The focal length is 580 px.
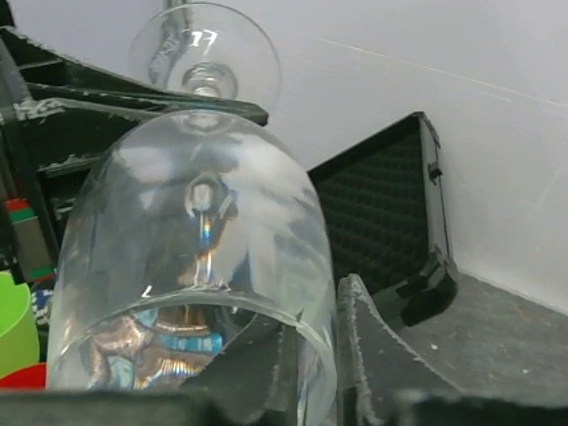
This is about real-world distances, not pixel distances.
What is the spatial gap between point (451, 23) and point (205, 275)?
0.617 m

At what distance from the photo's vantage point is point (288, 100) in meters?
0.825

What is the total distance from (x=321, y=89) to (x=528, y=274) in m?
0.366

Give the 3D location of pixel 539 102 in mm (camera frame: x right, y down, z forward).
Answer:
(288, -124, 626)

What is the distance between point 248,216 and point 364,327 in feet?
0.133

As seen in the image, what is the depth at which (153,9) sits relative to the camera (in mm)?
836

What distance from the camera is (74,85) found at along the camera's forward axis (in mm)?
227

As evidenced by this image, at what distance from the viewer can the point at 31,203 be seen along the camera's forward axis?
0.183 m

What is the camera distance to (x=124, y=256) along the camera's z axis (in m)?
0.126

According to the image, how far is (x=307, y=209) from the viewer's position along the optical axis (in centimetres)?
14.7

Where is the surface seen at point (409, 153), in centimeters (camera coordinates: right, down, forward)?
(14.4, -6.8, 64.9)

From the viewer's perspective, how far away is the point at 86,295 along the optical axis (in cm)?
12.4

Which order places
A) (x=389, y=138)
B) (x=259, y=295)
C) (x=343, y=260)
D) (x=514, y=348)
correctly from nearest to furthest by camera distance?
1. (x=259, y=295)
2. (x=343, y=260)
3. (x=514, y=348)
4. (x=389, y=138)

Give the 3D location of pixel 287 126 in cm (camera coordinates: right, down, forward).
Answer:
(0.6, -12.6, 84.6)

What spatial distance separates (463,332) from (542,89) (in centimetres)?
28.6

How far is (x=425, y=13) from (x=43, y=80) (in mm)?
540

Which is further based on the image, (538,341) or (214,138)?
(538,341)

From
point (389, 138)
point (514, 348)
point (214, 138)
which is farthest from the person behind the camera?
point (389, 138)

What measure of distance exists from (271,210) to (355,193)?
0.544 meters

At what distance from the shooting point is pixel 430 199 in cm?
51.7

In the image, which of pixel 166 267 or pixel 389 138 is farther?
pixel 389 138

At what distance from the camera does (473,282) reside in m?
0.716

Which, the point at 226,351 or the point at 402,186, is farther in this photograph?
the point at 402,186
